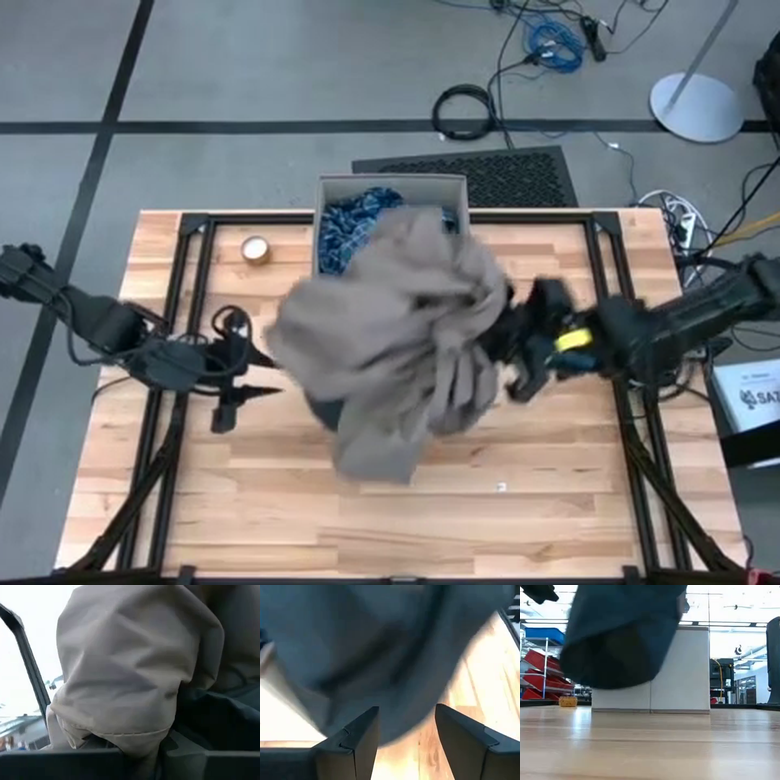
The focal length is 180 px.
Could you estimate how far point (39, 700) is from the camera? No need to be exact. about 61 centimetres
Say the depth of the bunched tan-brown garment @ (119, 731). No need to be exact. about 7 centimetres
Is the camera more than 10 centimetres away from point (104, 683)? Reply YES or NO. NO
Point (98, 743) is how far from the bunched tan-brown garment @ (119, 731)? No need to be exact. about 1 centimetre
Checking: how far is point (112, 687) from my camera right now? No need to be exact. about 7 centimetres
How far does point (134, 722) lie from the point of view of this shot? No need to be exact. about 7 centimetres
